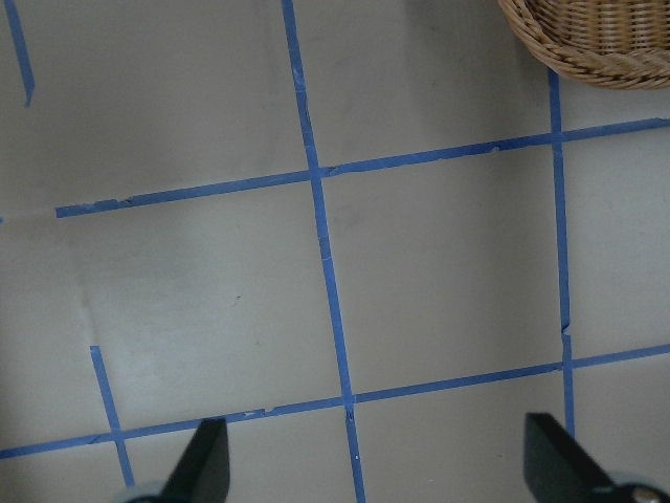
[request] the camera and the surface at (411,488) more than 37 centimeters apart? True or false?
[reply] True.
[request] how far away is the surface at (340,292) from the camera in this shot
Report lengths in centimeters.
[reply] 49.0
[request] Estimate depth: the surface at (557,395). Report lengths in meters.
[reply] 0.525
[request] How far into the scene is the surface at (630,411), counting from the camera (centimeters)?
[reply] 53.4
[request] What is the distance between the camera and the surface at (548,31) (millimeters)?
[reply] 436
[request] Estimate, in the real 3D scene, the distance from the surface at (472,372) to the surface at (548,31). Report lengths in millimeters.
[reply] 338
